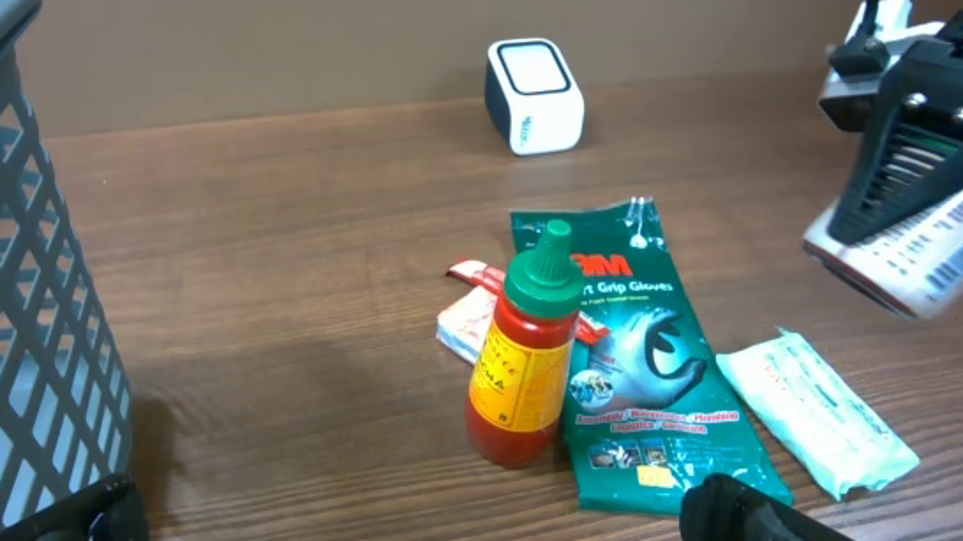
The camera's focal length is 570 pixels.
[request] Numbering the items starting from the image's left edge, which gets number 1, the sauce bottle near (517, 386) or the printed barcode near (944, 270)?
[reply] The sauce bottle.
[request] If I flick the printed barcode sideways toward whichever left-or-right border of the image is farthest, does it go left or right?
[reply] Left.
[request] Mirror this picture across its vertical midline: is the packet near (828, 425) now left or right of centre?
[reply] Left.
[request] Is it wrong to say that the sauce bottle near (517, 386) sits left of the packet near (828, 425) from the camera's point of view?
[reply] No.
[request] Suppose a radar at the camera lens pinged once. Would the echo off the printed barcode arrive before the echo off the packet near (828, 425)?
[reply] Yes.
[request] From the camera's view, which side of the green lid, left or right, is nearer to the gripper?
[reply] Left.
